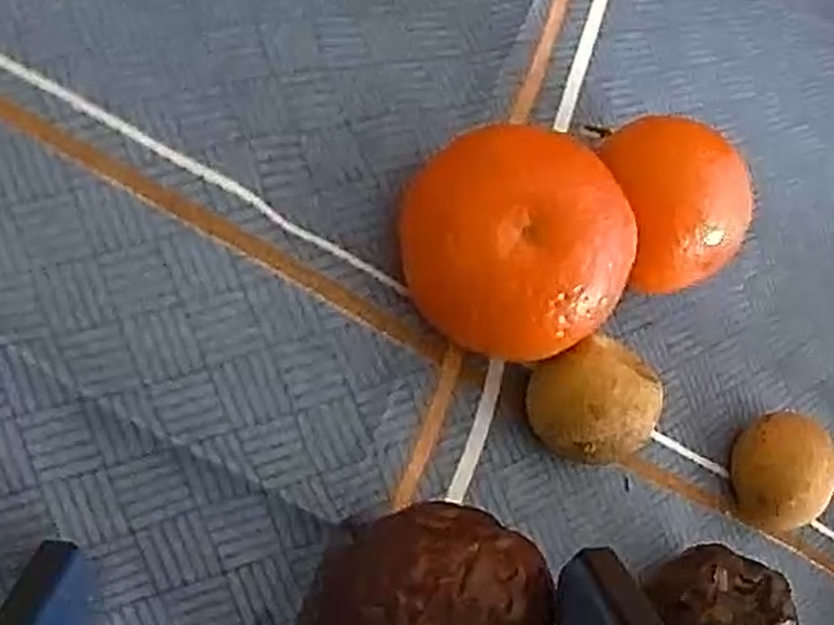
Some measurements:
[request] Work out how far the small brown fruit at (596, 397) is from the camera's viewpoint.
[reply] approximately 14cm
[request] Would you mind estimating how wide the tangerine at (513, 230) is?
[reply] approximately 4cm
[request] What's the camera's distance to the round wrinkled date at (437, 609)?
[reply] approximately 11cm
